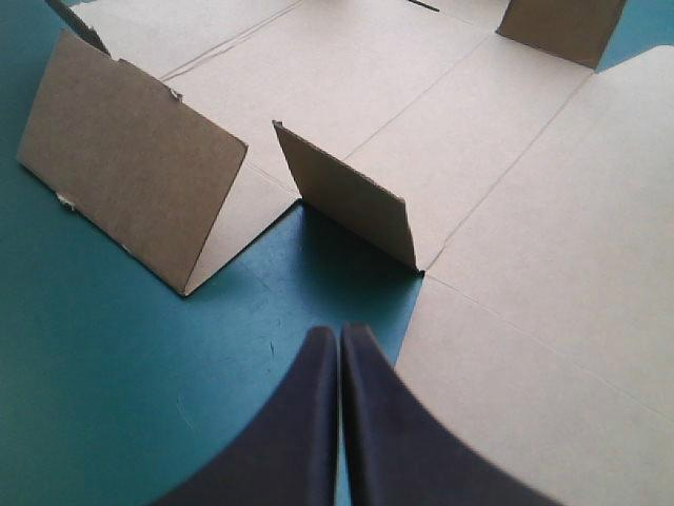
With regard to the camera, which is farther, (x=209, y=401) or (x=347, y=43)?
(x=347, y=43)

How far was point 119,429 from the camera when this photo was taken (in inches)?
10.23

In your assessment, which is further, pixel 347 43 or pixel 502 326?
pixel 347 43

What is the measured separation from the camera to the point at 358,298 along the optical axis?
12.23 inches

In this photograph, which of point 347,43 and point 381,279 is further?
point 347,43

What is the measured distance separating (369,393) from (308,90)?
1.238ft

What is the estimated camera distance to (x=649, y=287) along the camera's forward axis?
325 millimetres

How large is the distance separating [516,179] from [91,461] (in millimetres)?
314

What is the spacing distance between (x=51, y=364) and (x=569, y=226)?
32.5cm

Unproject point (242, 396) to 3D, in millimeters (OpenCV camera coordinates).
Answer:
(-47, 88, 272)

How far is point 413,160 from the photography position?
38.6 cm

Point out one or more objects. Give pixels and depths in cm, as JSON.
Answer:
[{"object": "cover", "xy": [133, 158], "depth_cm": 32.7}]

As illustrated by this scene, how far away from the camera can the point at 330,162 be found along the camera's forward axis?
29.2 cm

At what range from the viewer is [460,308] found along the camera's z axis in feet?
1.014

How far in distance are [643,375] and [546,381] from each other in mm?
56

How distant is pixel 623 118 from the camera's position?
42.6 cm

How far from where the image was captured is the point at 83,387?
272 millimetres

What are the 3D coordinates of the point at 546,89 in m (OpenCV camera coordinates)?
(0.181, -0.117, 0.446)
